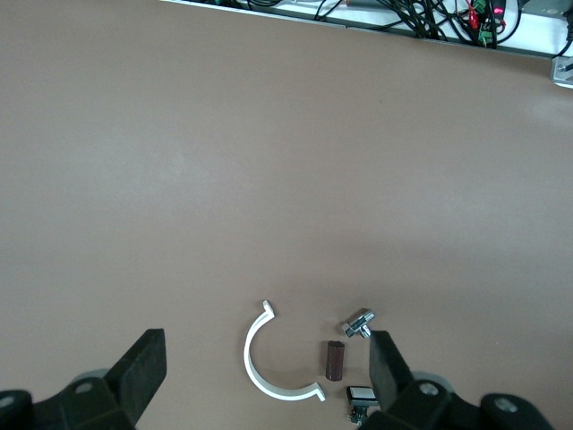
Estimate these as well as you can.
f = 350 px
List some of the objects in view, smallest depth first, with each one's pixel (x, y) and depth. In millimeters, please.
- small black electronic device: [361, 399], 591 mm
- dark brown cylinder: [335, 356], 596 mm
- silver metal fitting: [357, 323], 597 mm
- white curved plastic handle: [314, 389], 604 mm

